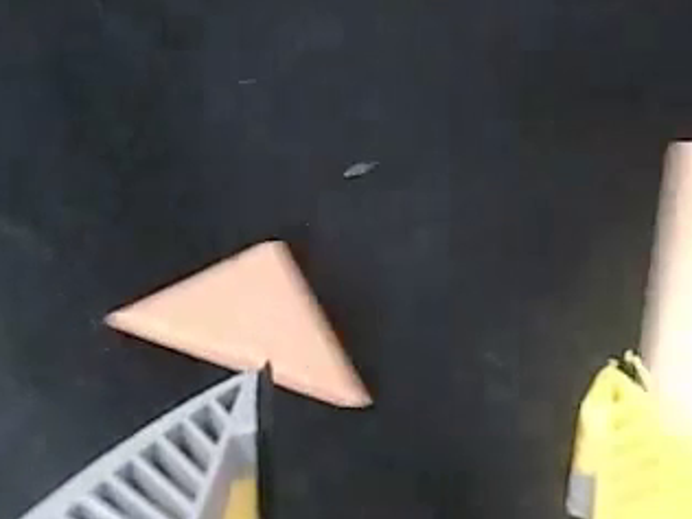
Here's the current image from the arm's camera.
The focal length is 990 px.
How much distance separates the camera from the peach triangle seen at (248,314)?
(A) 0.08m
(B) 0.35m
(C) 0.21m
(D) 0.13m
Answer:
C
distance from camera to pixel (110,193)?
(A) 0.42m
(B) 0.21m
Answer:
B
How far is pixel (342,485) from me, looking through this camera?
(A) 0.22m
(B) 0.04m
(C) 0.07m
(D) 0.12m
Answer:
A
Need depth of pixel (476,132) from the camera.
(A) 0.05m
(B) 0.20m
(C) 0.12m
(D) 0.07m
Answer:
B
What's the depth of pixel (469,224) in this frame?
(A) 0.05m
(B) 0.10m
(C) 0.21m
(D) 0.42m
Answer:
C
